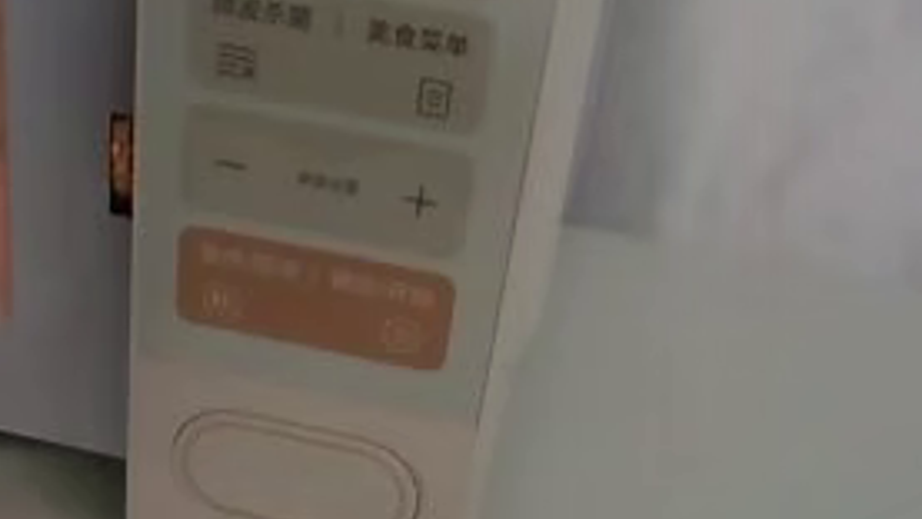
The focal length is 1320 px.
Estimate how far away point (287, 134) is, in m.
0.26
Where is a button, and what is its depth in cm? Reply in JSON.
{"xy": [267, 470], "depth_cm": 29.7}
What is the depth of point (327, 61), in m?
0.25
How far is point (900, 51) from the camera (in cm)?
55.7
